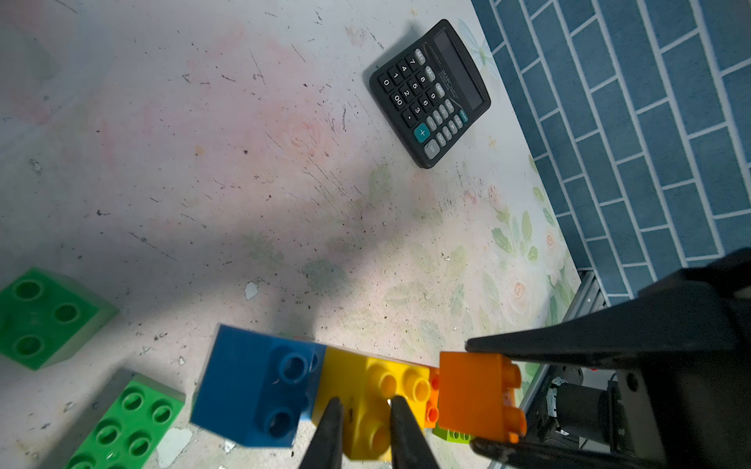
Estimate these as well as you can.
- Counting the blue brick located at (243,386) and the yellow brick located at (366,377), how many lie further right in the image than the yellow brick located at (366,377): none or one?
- none
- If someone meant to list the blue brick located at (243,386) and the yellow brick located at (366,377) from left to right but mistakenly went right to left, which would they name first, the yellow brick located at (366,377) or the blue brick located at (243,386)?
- the yellow brick
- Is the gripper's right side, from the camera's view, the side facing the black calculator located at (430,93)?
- yes
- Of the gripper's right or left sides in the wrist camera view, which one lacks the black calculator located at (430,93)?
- left
